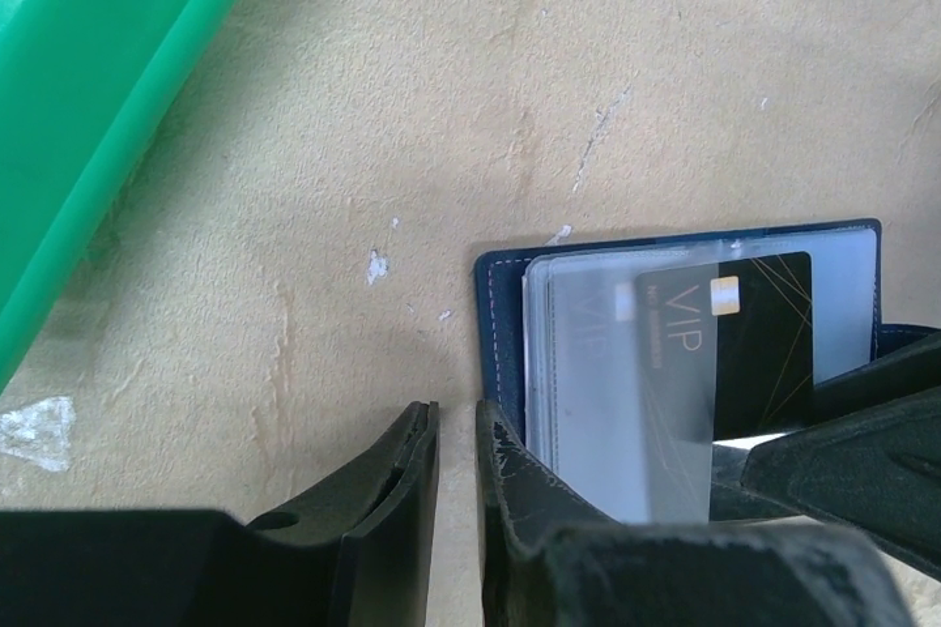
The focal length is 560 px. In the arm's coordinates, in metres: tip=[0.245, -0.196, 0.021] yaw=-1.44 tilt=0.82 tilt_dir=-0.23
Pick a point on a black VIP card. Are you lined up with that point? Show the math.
Black VIP card: pixel (720, 312)
Going straight down, the gripper lands at: (443, 404)
Offset right in the picture ~ 0.084 m
Offset up in the picture ~ 0.025 m
Picture right, in the arm's axes = (cos(yaw), sin(yaw)) = (cos(-1.44), sin(-1.44)) = (0.130, -0.991)
Picture up, in the arm's axes = (-sin(yaw), cos(yaw)) = (0.991, 0.130)
Move = offset right * picture right + offset up * picture up = 0.084 * (0.130, -0.991) + 0.025 * (0.991, 0.130) = (0.036, -0.080) m
Target = tip + move = (0.245, -0.196) + (0.036, -0.080) = (0.281, -0.276) m
Distance to move = sqrt(0.036**2 + (-0.080)**2) = 0.088 m
Lined up (within 0.02 m)? 0.088 >= 0.02, so no
